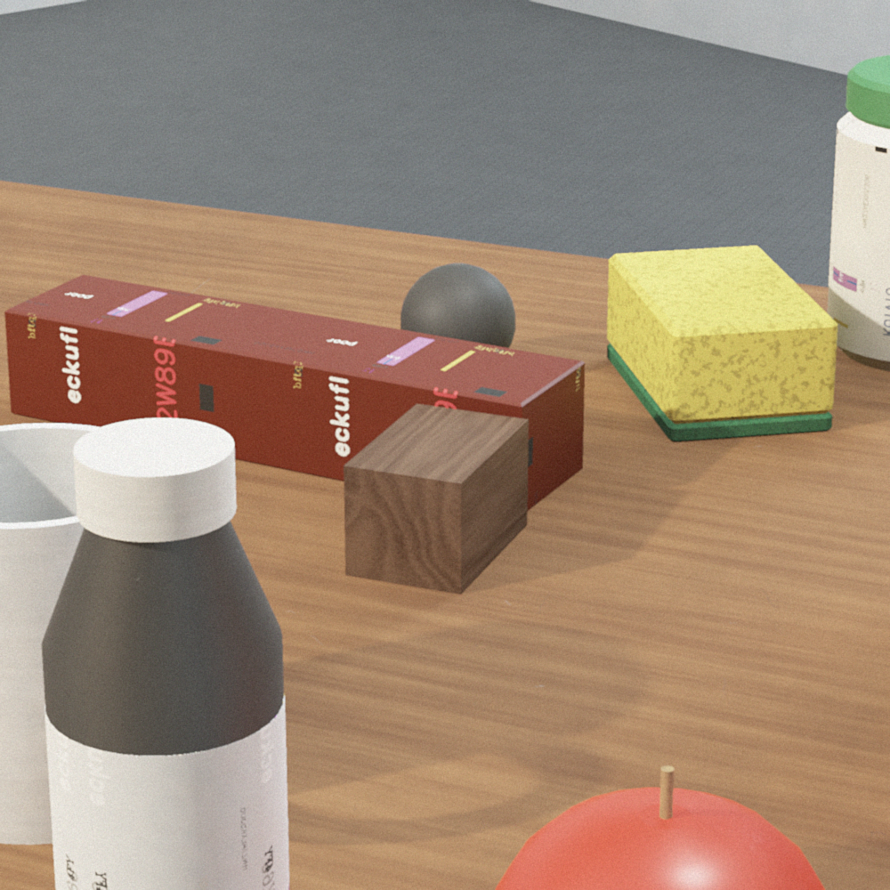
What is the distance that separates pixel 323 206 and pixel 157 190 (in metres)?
0.226

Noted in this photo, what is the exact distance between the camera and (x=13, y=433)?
2.129 ft

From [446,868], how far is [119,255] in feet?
1.603

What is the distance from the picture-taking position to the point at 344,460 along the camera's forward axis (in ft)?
2.709

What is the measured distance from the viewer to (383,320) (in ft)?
3.199

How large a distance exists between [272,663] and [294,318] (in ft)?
1.201

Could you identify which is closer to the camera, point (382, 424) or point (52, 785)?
point (52, 785)

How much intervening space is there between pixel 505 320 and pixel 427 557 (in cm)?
16.9

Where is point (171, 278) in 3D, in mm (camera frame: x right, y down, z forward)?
(-105, -64, 1023)

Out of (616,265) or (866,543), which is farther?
(616,265)

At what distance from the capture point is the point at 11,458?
2.136 ft

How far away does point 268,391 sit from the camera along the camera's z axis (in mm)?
831

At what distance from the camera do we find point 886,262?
0.904 meters

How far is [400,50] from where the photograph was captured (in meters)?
4.133

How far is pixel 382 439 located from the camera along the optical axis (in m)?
0.770

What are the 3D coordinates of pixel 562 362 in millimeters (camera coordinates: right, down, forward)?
(36, -25, 823)

